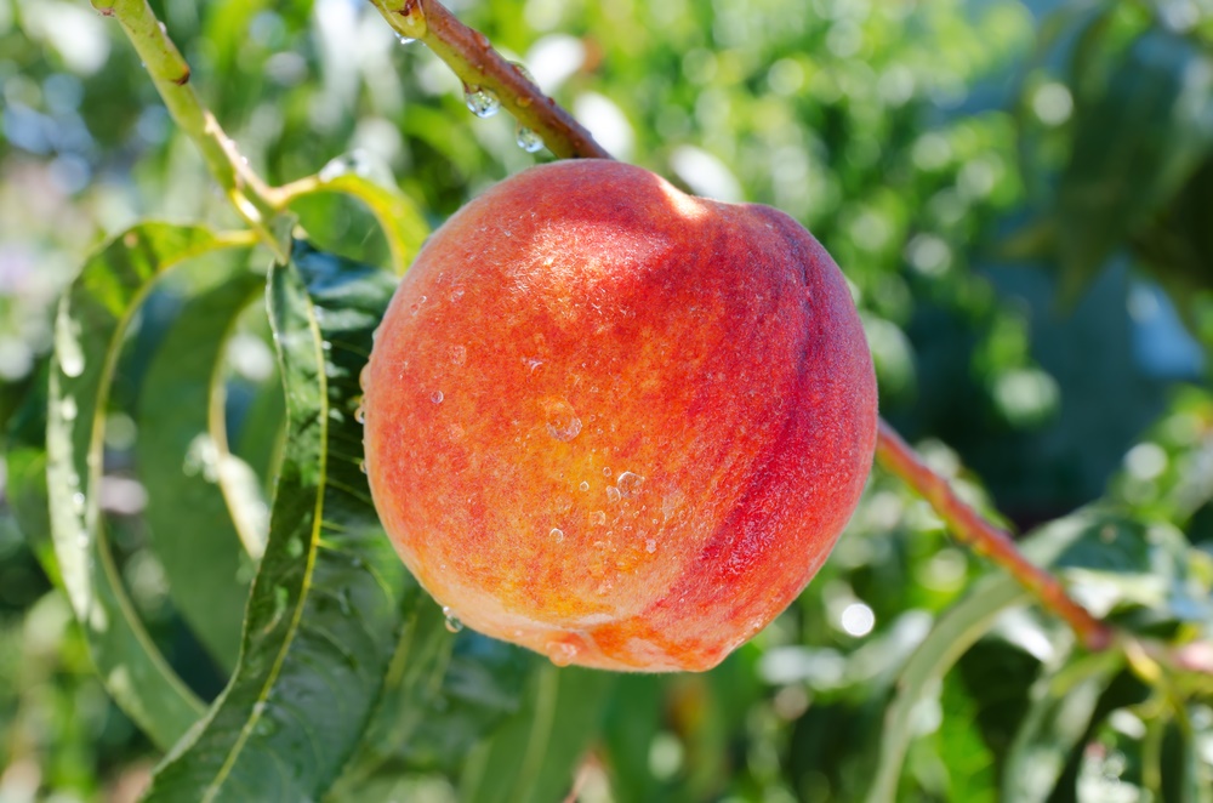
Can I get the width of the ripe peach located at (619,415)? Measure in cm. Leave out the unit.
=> 6.6
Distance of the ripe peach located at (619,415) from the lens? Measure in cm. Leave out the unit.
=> 21.1
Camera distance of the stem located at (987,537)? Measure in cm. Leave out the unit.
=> 28.6
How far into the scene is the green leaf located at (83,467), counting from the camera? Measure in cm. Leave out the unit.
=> 27.4
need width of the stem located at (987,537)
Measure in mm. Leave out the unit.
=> 5
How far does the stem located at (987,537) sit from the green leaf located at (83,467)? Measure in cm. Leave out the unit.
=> 15.1
